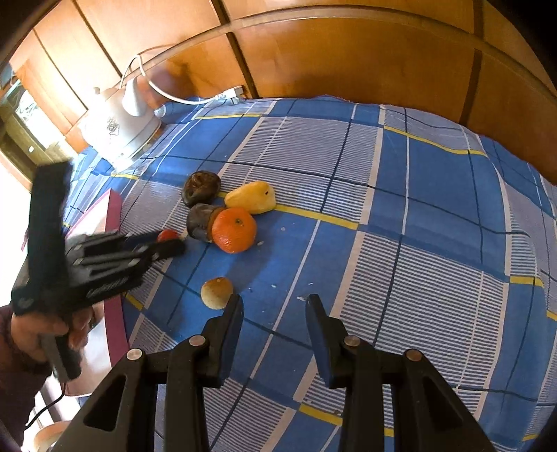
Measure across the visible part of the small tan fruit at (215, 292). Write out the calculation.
True size: about 2.9 cm
Opposite edges: (207, 307), (225, 277)
Size in the image = sqrt((225 - 207)^2 + (307 - 277)^2) = 35 px
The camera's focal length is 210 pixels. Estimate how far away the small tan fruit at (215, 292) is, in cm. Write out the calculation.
Depth = focal length * true size / size in the image = 210 * 2.9 / 35 = 17.4 cm
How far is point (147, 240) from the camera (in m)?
0.194
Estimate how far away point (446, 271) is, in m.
0.138
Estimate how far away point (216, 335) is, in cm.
7.9
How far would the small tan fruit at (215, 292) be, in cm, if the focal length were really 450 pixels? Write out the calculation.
Depth = focal length * true size / size in the image = 450 * 2.9 / 35 = 37.3 cm
